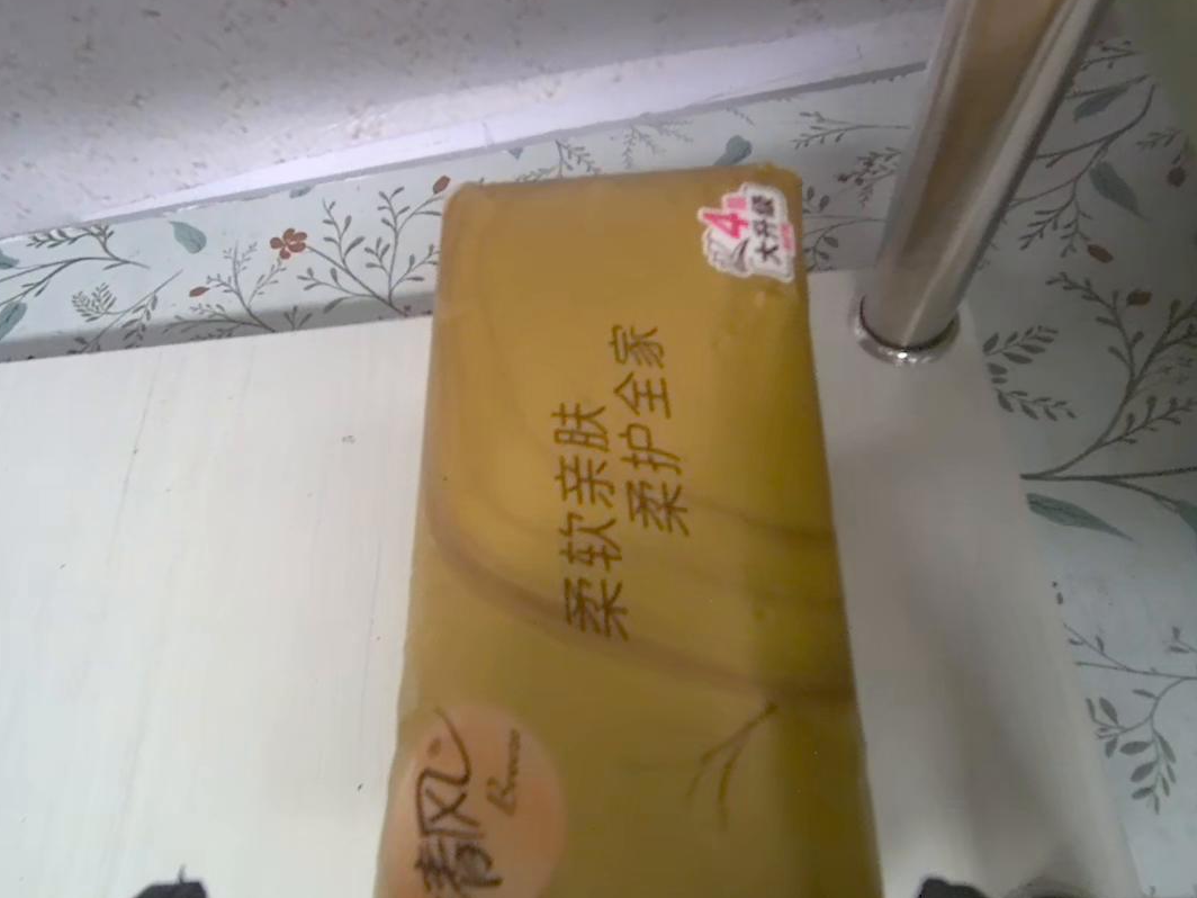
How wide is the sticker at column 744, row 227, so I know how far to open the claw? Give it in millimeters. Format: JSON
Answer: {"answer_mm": 20}
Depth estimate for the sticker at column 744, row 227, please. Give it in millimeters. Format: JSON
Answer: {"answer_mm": 157}
